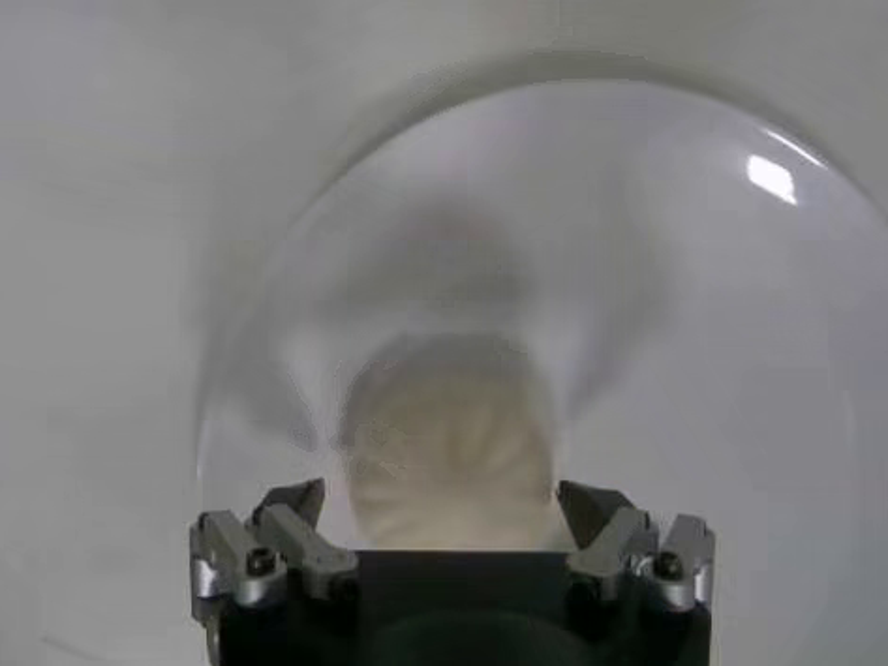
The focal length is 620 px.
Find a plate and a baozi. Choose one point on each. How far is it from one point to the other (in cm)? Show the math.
Plate: pixel (708, 319), depth ≈ 26.1 cm
Baozi: pixel (449, 439), depth ≈ 25.5 cm
Gap in the image plane ≈ 12.2 cm
Depth gap = 26.1 - 25.5 = 0.6 cm
Straight-line distance = √(gap in the image plane² + depth gap²) = √(12.2² + 0.6²) = 12.2 cm
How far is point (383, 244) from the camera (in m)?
0.243
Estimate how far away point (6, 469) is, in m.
0.245
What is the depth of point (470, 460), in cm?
25.6
